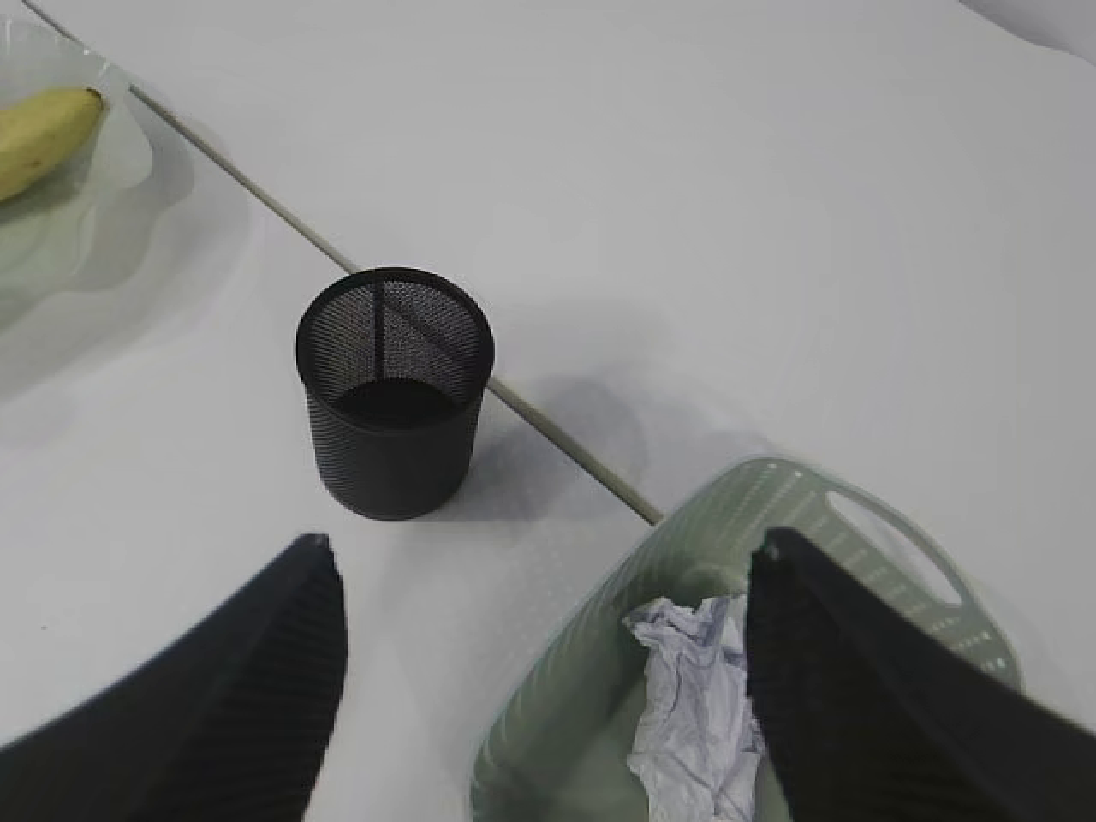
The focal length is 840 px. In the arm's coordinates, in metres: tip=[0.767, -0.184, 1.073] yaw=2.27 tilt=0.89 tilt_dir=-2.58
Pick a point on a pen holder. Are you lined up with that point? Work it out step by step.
Pen holder: pixel (396, 394)
Where the gripper would land, going straight down: (422, 714)
Gap right in the picture ≈ -0.022 m
Gap up in the picture ≈ 0.156 m
Picture right, in the arm's axes = (cos(yaw), sin(yaw)) = (cos(2.27), sin(2.27)) = (-0.644, 0.765)
Picture up, in the arm's axes = (-sin(yaw), cos(yaw)) = (-0.765, -0.644)
Move = gap right · picture right + gap up · picture up = -0.022 · (-0.644, 0.765) + 0.156 · (-0.765, -0.644) = (-0.105, -0.117) m
New position = tip + move = (0.767, -0.184) + (-0.105, -0.117) = (0.662, -0.301) m
Distance to move = √((-0.105)² + (-0.117)²) = 0.157 m
Lined up (within 0.02 m)? 0.157 ≥ 0.02, so no
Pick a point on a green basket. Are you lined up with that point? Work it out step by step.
Green basket: pixel (583, 687)
Where the gripper would land, going straight down: (422, 714)
Gap right in the picture ≈ 0.067 m
Gap up in the picture ≈ 0.009 m
Picture right, in the arm's axes = (cos(yaw), sin(yaw)) = (cos(2.27), sin(2.27)) = (-0.644, 0.765)
Picture up, in the arm's axes = (-sin(yaw), cos(yaw)) = (-0.765, -0.644)
Move = gap right · picture right + gap up · picture up = 0.067 · (-0.644, 0.765) + 0.009 · (-0.765, -0.644) = (-0.050, 0.045) m
New position = tip + move = (0.767, -0.184) + (-0.050, 0.045) = (0.717, -0.139) m
Distance to move = √((-0.050)² + 0.045²) = 0.067 m
Lined up (within 0.02 m)? 0.067 ≥ 0.02, so no
